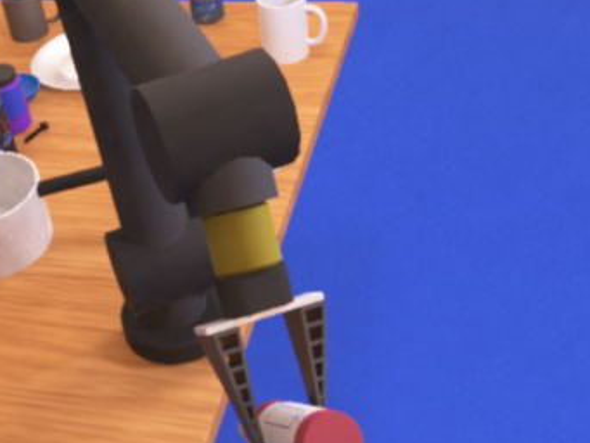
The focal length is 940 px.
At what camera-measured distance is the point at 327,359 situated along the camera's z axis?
2.35 m

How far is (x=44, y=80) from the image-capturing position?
5.276 ft

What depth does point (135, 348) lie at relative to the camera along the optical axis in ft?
3.60

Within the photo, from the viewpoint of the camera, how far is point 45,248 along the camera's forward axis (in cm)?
127.6

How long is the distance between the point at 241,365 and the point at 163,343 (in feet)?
1.10

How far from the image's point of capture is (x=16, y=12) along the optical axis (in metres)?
1.71

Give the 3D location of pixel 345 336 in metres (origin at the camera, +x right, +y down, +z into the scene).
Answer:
(0.122, 0.290, 2.406)

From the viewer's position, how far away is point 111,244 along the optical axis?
3.388 ft

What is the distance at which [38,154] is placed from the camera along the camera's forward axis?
4.781 ft

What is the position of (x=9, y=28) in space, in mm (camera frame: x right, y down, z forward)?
(-542, -367, 1748)

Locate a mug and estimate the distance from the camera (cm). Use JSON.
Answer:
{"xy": [25, 14], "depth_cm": 171.7}

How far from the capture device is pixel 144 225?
3.321ft
